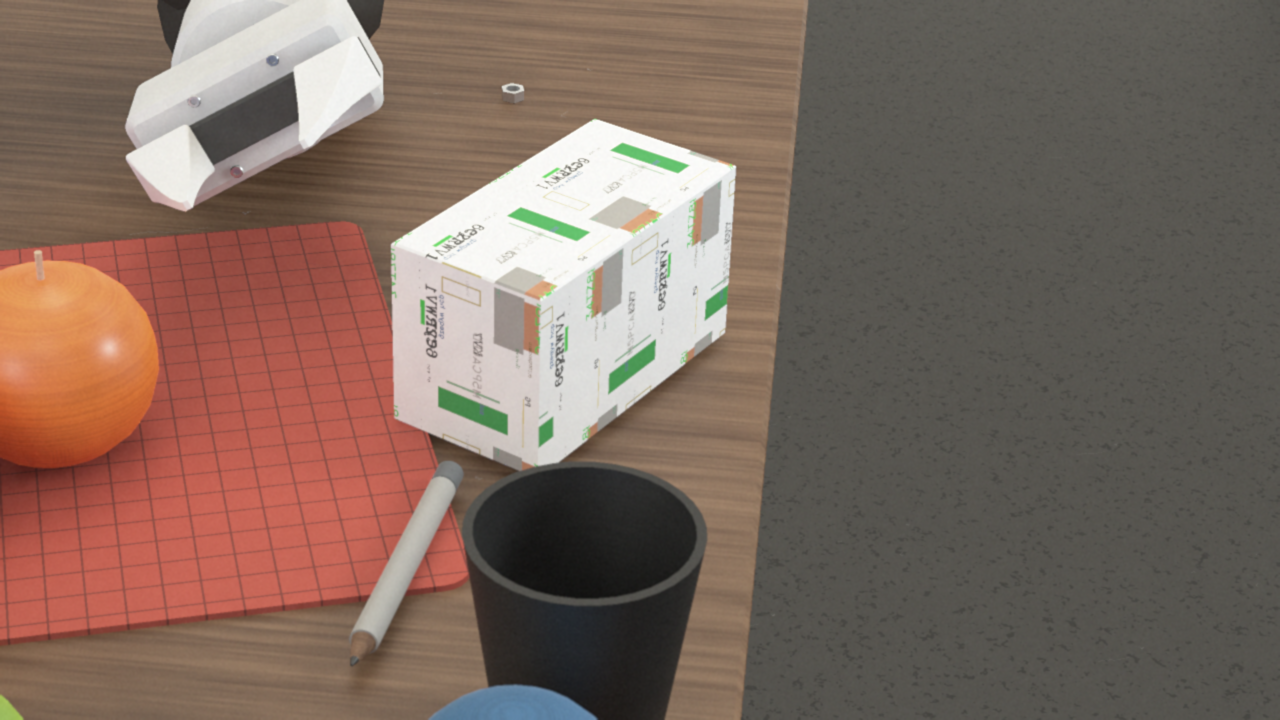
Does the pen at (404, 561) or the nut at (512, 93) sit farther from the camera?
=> the nut
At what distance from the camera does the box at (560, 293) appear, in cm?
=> approx. 81.8 cm
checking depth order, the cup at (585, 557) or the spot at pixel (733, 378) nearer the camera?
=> the cup at (585, 557)
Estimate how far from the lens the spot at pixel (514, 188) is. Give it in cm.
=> approx. 87.5 cm
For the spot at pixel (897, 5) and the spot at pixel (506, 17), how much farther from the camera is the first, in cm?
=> approx. 168.9 cm
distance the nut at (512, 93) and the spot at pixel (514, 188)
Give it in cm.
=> approx. 23.8 cm
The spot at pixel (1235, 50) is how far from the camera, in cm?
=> approx. 280.4 cm
